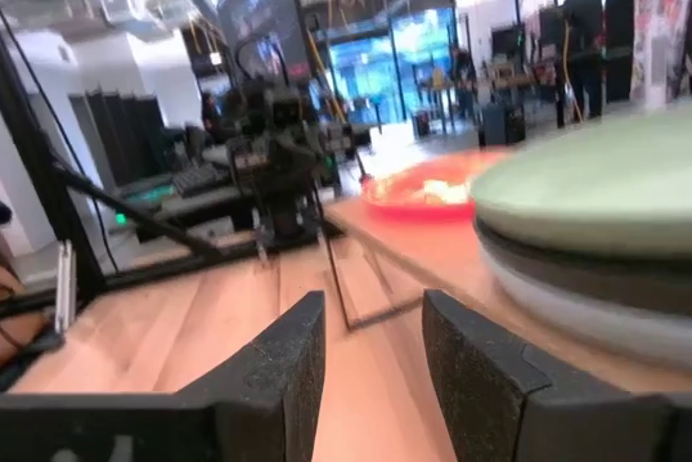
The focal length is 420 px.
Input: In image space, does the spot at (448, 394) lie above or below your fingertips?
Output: below
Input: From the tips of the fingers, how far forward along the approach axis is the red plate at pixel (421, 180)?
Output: around 12.1 inches
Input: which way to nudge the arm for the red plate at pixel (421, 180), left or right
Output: right
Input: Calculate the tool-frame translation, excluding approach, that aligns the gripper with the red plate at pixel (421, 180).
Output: right by 2.7 inches, down by 1.6 inches
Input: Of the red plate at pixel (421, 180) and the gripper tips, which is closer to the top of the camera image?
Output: the red plate at pixel (421, 180)
